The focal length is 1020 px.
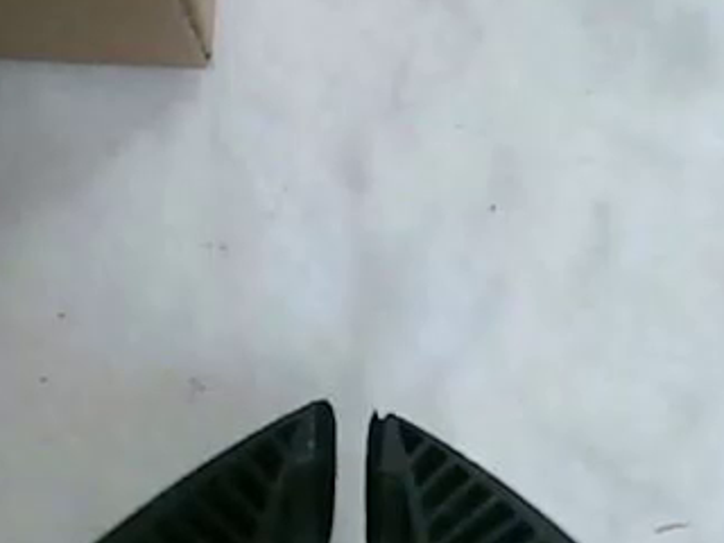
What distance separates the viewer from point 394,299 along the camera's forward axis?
6.00 inches

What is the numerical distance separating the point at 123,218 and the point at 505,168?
0.06 meters

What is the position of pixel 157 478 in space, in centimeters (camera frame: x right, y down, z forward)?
(-3.0, 3.0, 14.8)

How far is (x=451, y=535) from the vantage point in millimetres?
108

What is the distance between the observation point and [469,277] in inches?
6.03

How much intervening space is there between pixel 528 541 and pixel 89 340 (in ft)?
0.24

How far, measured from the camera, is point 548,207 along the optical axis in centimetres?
15.5

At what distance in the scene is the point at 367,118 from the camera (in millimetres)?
155

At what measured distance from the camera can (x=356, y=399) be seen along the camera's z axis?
15.0 cm

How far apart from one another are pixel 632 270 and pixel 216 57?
0.231ft

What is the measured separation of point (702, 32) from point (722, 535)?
77mm

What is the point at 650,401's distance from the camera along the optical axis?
152 millimetres

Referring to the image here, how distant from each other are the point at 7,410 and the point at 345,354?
4.9 centimetres

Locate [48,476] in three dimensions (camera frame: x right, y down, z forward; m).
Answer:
(-0.045, 0.030, 0.147)

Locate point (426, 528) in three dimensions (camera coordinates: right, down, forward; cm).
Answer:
(0.7, 2.8, 11.0)

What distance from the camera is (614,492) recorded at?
150mm

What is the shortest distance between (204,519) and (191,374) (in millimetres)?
41

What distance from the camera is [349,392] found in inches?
5.91
